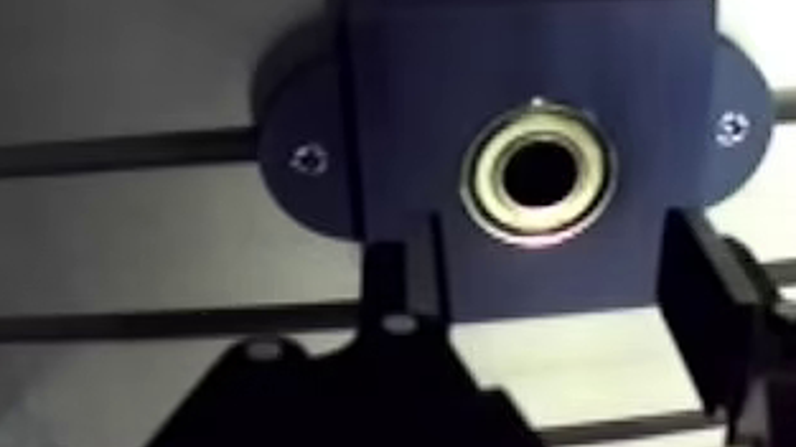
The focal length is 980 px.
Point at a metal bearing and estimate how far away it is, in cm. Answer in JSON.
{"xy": [540, 161], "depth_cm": 20.1}
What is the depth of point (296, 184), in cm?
21.8
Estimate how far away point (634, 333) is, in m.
0.25
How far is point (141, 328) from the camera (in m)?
0.25
